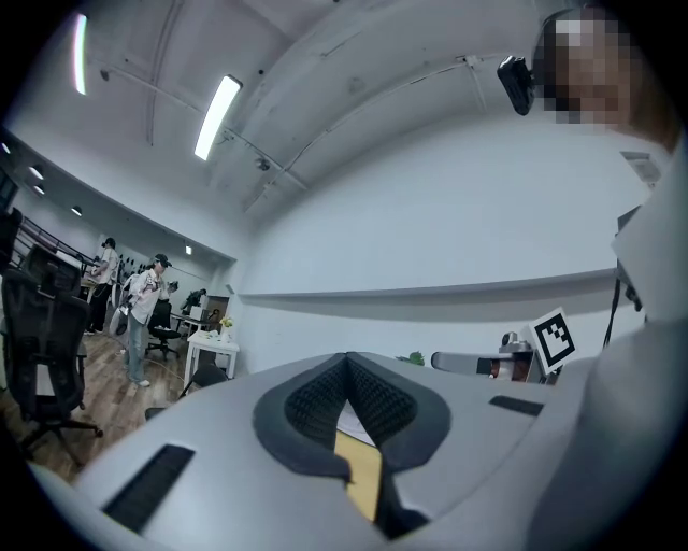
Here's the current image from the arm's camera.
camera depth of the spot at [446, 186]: 0.83 m.
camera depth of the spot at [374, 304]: 1.06 m.
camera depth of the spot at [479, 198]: 0.68 m.
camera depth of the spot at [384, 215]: 1.07 m.
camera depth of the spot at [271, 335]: 1.73 m.
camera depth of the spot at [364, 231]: 1.13 m.
